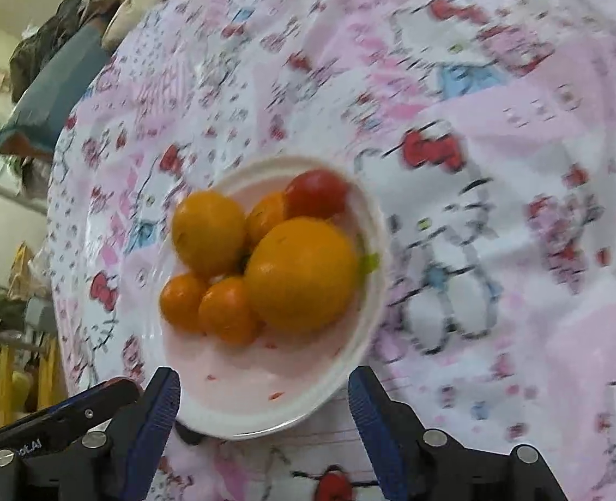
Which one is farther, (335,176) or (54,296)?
(54,296)

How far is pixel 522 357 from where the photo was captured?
12.7 centimetres

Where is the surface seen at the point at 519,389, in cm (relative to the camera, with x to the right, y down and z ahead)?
(10.0, 5.9, 12.3)

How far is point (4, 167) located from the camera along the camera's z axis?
5.744ft

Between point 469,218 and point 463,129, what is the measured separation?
0.191ft

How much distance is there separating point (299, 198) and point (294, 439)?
13.9 cm

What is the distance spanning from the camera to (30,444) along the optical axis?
0.285 feet

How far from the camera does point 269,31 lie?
0.344 metres

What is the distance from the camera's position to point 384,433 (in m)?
0.078

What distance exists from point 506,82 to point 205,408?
0.289 m

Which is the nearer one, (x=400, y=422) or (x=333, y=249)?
(x=400, y=422)

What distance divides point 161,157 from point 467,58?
0.331m

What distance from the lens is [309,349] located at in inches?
7.51

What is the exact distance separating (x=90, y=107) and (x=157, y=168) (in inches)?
9.05

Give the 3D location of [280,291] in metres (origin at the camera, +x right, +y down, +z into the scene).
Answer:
(-0.013, 0.020, 0.164)

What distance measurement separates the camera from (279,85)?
0.278 meters

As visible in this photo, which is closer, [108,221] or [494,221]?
[494,221]

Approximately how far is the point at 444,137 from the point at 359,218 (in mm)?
74

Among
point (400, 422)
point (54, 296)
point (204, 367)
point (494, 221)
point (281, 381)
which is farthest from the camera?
point (54, 296)

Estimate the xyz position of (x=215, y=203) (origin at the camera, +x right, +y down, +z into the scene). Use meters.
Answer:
(-0.062, -0.032, 0.220)

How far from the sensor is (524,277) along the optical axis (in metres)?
0.140

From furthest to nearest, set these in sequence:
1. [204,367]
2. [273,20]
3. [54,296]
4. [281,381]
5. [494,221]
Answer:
[54,296]
[273,20]
[204,367]
[281,381]
[494,221]

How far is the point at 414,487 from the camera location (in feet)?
0.195
